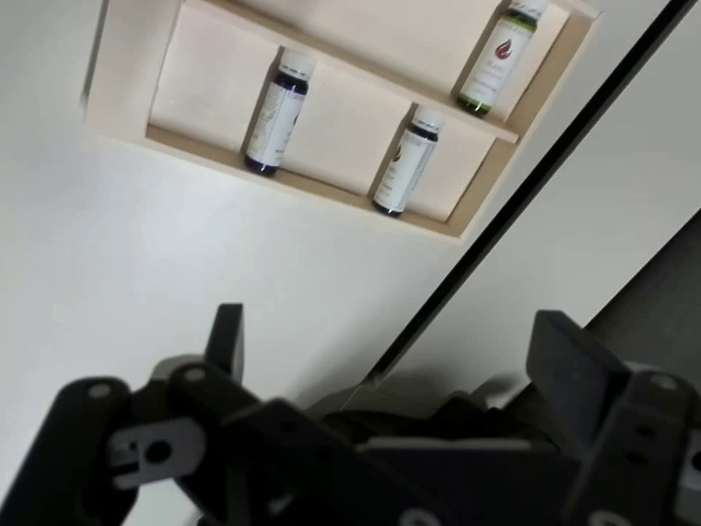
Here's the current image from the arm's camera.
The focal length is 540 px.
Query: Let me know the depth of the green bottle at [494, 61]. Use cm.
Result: Roughly 35 cm.
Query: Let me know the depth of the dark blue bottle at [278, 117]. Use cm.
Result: Roughly 34 cm.
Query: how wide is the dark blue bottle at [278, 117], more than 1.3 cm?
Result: Yes
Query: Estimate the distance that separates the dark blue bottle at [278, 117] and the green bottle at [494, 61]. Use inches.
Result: Just about 6 in.
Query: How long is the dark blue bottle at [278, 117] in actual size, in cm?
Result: That's around 8 cm.
